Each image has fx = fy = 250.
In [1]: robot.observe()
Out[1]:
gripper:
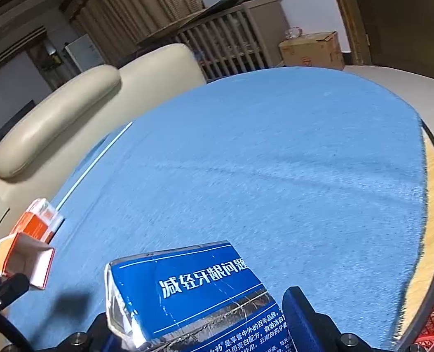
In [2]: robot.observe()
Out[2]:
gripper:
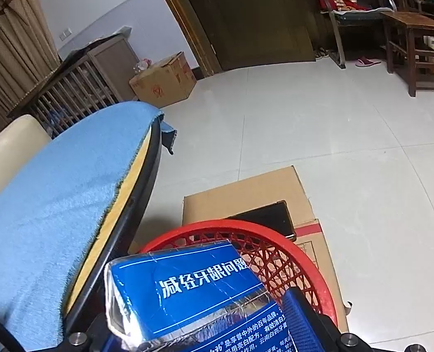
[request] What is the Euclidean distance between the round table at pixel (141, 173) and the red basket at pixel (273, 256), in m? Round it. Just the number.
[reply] 0.18
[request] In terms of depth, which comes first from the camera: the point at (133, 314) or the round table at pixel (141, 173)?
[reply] point at (133, 314)
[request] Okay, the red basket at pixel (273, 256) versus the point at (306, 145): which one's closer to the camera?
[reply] red basket at pixel (273, 256)
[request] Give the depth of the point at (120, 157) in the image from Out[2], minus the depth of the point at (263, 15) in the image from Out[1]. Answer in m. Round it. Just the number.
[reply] -1.46
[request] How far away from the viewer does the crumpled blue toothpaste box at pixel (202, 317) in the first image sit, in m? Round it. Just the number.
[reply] 0.08
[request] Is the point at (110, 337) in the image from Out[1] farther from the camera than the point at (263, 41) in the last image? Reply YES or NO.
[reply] NO
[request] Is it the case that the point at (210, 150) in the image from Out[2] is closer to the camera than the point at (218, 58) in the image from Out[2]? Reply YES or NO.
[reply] YES
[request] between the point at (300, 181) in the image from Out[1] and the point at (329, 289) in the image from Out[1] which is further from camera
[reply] point at (300, 181) in the image from Out[1]
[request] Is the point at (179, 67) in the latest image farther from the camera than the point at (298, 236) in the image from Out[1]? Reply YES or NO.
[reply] YES
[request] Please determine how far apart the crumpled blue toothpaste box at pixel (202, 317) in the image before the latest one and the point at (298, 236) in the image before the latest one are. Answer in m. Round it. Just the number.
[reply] 0.17
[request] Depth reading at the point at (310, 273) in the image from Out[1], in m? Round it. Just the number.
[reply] 0.19
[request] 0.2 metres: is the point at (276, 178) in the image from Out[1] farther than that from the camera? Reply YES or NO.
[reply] YES
